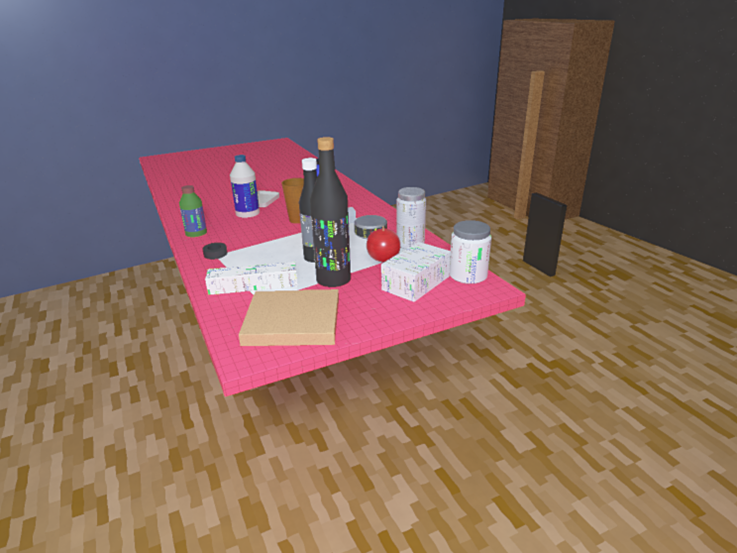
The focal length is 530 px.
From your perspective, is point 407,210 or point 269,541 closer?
point 407,210

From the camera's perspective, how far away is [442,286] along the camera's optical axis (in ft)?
3.610

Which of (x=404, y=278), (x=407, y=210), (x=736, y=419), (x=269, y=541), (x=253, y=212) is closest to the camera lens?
(x=404, y=278)

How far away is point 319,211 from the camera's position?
1.031 metres

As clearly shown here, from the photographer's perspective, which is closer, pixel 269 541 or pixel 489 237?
pixel 489 237

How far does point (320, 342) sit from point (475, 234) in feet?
1.254

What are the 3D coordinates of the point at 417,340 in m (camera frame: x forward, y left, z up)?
(2.528, -0.235, -0.306)

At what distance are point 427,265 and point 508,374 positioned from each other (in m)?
1.404

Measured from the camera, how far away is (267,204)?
61.04 inches

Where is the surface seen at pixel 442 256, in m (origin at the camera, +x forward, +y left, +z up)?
(1.091, -0.153, 0.042)

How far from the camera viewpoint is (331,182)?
1.017 meters

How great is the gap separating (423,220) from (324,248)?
11.22 inches

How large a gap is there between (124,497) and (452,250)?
4.708ft

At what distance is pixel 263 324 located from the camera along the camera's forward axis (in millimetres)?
940

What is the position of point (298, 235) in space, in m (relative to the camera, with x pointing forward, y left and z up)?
(1.352, 0.180, 0.106)

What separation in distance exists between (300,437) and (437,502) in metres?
0.565

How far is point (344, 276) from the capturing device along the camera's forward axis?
3.629 ft

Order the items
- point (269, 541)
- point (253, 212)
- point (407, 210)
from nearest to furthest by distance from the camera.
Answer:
point (407, 210) → point (253, 212) → point (269, 541)

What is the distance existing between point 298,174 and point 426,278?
90.4cm

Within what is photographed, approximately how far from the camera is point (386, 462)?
187.1 cm

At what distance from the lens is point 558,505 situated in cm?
170.2

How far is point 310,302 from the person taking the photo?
39.52 inches

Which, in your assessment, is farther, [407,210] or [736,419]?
[736,419]
